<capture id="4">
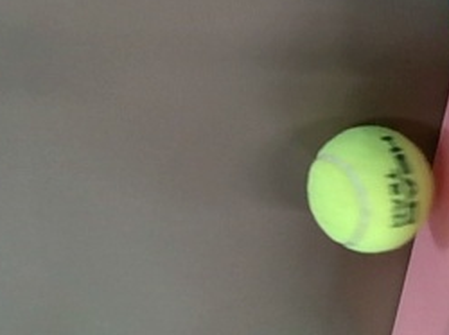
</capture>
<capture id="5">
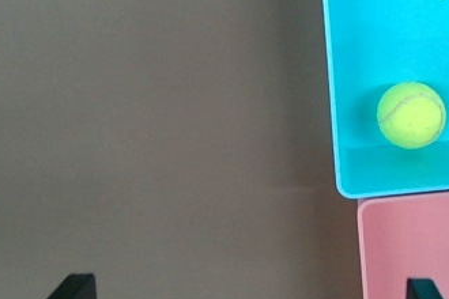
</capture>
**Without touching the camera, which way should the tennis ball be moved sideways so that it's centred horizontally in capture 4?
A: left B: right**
A

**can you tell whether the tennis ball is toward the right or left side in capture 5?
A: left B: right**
B

